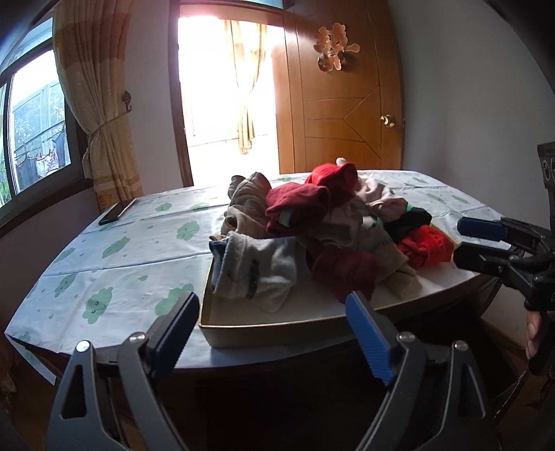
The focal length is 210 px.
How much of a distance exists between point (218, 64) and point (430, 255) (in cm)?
314.4

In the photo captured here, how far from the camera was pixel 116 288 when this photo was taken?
9.02 inches

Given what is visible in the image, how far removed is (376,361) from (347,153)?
47.49 inches

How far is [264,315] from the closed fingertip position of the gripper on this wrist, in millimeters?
66

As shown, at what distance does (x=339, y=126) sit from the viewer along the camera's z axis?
1.040 m

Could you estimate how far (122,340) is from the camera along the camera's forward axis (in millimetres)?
158

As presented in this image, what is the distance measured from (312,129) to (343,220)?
116.7 centimetres

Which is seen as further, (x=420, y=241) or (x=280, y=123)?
(x=280, y=123)

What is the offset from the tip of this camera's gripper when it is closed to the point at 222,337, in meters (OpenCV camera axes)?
(-0.038, 0.046, 0.023)

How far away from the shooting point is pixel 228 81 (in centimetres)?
230.5

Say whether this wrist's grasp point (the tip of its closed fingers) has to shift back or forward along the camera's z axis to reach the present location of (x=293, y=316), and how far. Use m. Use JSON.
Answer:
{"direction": "forward", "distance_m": 0.050}

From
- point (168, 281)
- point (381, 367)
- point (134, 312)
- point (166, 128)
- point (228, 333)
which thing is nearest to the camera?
point (381, 367)

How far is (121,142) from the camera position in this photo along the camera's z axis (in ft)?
2.547

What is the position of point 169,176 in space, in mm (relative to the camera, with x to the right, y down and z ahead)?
(-568, -337, 1057)

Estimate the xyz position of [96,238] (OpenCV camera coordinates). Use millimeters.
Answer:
(-401, 4, 367)

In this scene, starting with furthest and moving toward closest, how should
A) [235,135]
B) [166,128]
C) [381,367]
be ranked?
[235,135], [166,128], [381,367]

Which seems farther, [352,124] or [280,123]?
[280,123]

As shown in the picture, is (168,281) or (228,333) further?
(168,281)

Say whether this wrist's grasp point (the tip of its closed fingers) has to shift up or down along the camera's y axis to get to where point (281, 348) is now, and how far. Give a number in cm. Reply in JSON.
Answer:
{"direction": "down", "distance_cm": 5.8}

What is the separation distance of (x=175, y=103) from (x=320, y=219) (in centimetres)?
112.2

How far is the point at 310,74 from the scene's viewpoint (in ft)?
3.300

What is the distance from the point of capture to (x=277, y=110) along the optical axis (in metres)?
1.371

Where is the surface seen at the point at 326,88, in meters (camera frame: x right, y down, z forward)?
(0.324, -0.859, 0.981)

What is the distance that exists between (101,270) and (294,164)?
55.17 inches

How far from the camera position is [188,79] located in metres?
2.004

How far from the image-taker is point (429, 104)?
24.81 inches

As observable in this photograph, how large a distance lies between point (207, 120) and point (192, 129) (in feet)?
0.800
